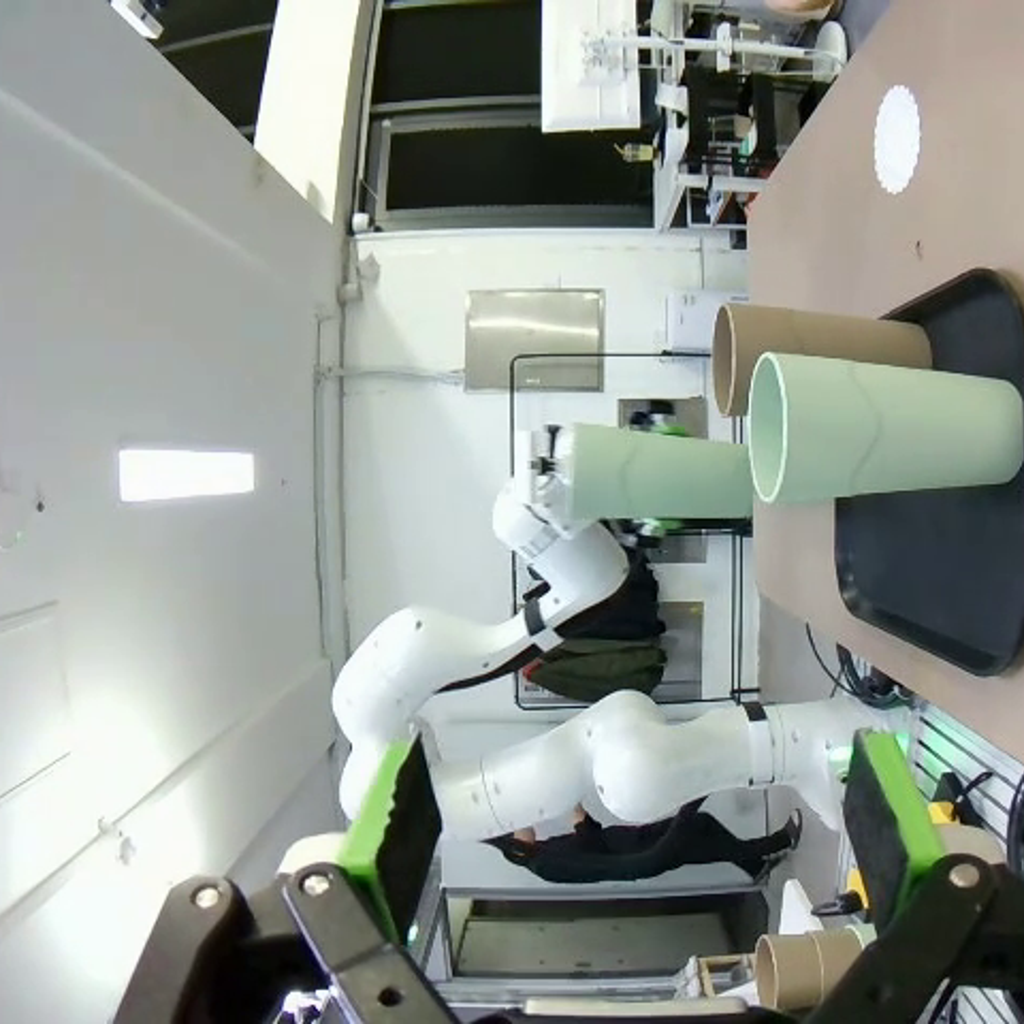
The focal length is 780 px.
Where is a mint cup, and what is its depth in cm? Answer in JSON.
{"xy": [841, 427], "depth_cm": 39.7}
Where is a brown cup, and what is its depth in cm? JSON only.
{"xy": [752, 331], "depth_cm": 52.1}
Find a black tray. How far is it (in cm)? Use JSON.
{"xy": [937, 566], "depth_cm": 54.5}
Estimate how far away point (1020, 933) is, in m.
0.086
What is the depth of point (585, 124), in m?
2.921
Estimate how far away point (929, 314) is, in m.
0.531
